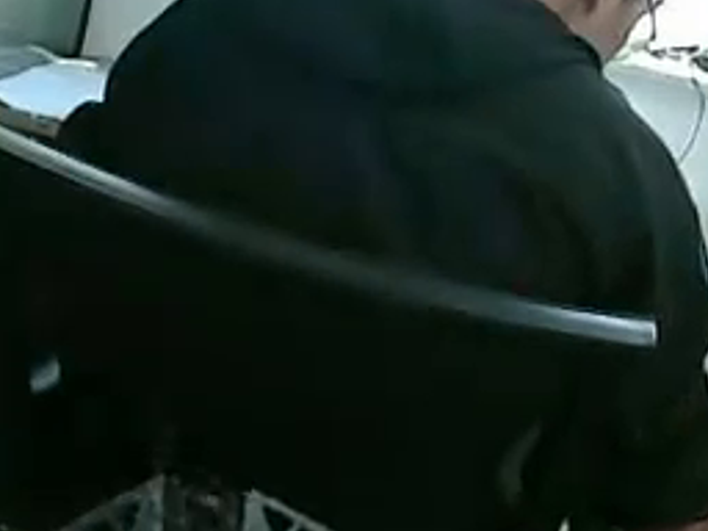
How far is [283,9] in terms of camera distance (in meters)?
0.926

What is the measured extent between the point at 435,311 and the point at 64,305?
27.4 centimetres

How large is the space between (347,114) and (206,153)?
10.5 cm

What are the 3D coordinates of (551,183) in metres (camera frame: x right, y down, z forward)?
(0.140, -0.058, 0.898)

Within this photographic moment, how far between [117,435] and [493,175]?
33.2cm

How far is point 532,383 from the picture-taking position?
819 mm

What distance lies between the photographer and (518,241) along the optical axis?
0.894m

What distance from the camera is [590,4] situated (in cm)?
108.0

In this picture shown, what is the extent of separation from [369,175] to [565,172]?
0.464 feet

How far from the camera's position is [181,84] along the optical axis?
932 mm

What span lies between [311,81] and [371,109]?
5.0 cm

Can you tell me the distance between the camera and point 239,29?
93.3 centimetres

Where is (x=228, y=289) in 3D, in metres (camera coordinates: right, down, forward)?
(-0.083, 0.015, 0.815)

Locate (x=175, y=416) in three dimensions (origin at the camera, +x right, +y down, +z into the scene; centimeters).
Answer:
(-12.6, 10.7, 87.2)

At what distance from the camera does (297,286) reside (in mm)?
795

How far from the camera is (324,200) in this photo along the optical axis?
879 millimetres

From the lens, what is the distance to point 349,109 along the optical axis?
0.901 m
